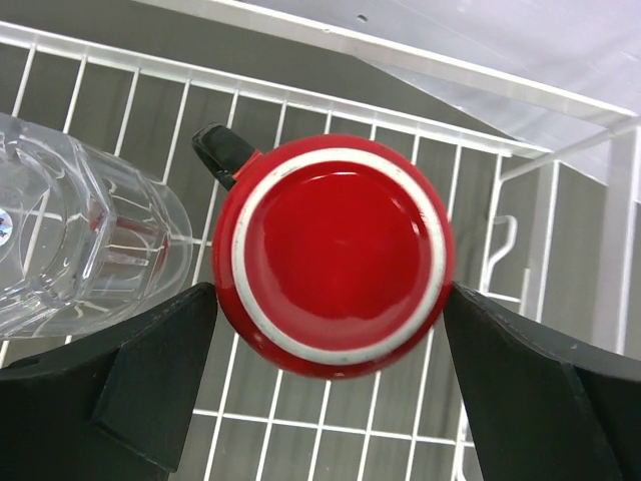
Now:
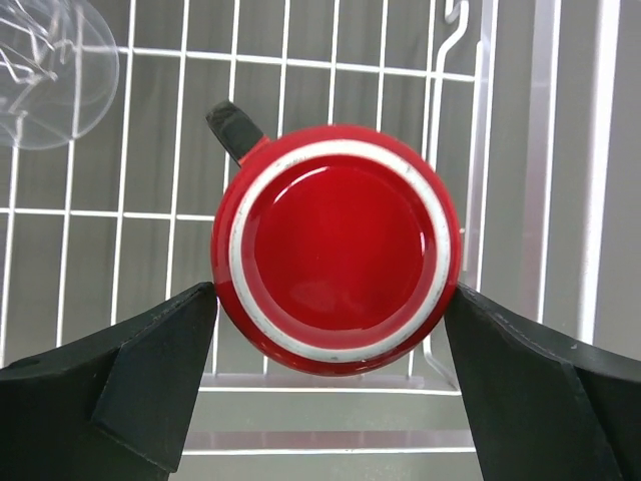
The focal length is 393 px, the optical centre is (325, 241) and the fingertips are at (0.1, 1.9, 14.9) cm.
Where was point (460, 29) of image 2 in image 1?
[507, 245]
